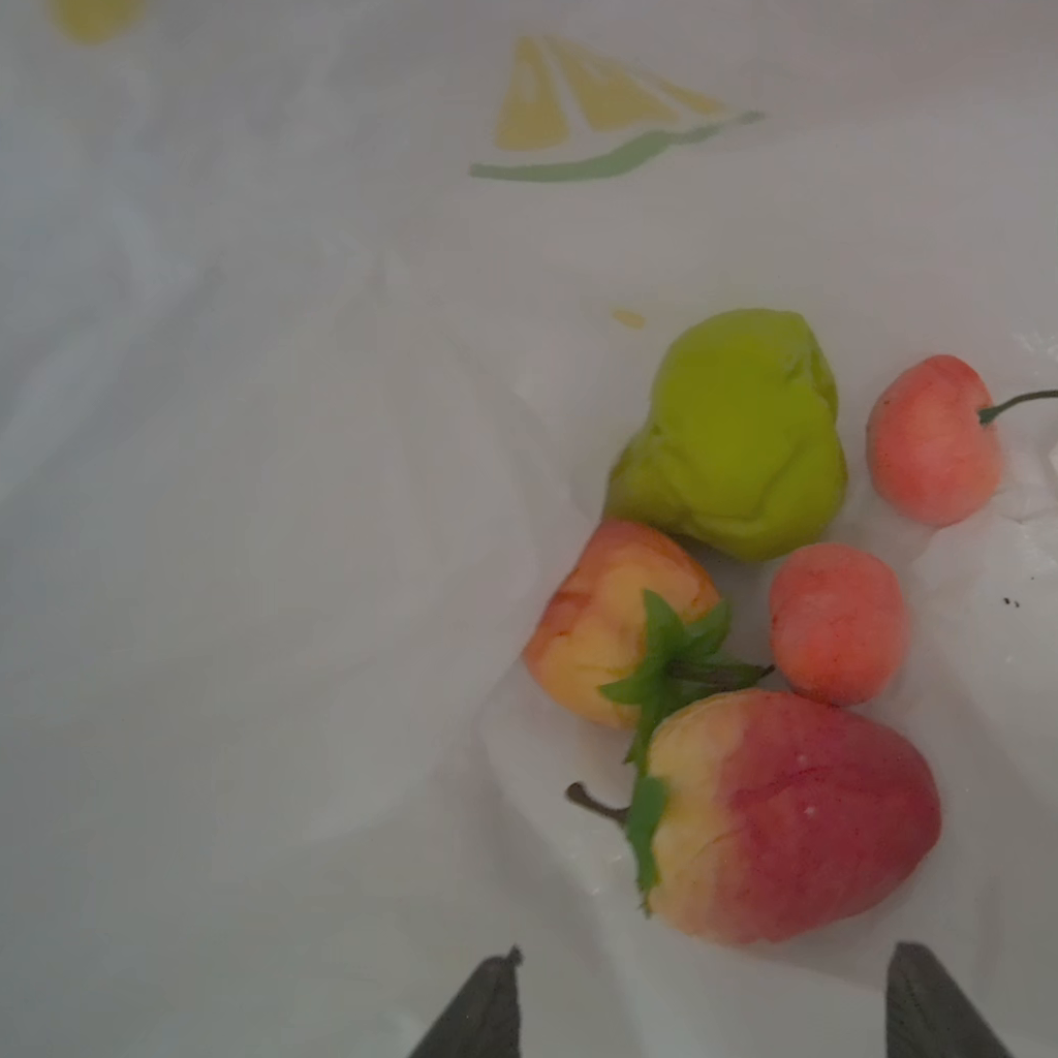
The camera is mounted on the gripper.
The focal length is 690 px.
1. For my lab report, what is the width of the large strawberry? Use cm. Answer in JSON.
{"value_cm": 6.8}
2. In the real world, how wide is the green pear? Use cm. Answer in JSON.
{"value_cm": 5.5}
